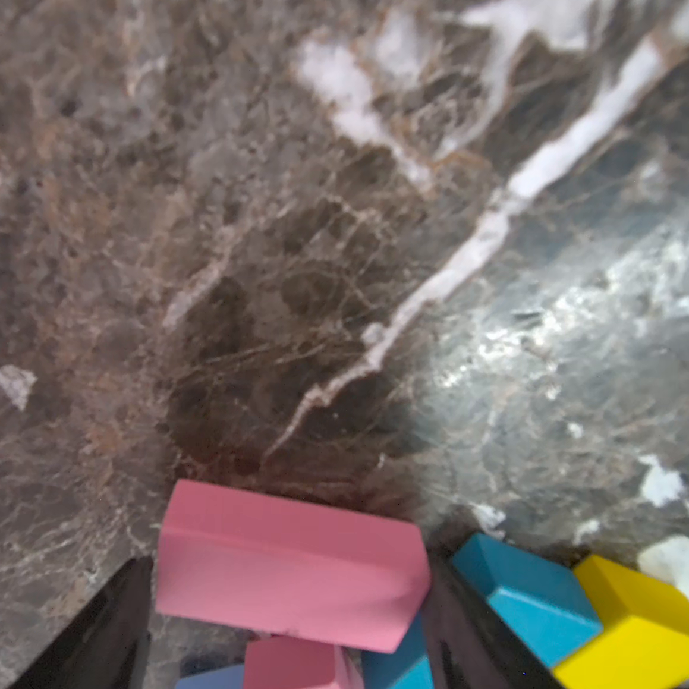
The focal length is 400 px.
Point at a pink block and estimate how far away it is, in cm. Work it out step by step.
Pixel: (290, 567)
Endpoints: (158, 543), (424, 595)
Size in the image = √((424 − 158)² + (595 − 543)²) = 271 px
Real size ≈ 5.9 cm
Depth = focal length × real size / size in the image = 400 × 5.9 / 271 = 8.7 cm
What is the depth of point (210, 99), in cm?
6.2
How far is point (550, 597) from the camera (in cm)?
9.1
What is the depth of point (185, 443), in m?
0.09
